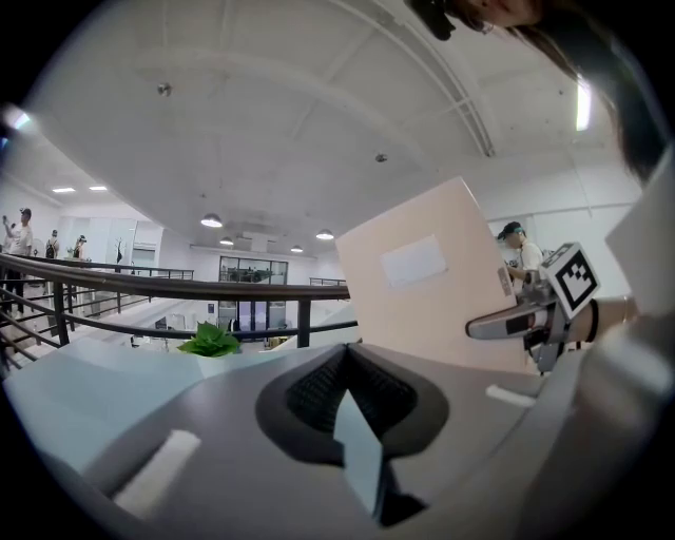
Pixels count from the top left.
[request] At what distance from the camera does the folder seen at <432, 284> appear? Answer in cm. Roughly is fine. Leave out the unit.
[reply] 21
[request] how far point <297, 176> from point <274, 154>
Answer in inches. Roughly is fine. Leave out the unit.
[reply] 30
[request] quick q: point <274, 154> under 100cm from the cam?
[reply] No
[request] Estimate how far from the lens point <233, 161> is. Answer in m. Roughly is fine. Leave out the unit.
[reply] 2.57
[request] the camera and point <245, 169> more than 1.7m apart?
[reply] Yes
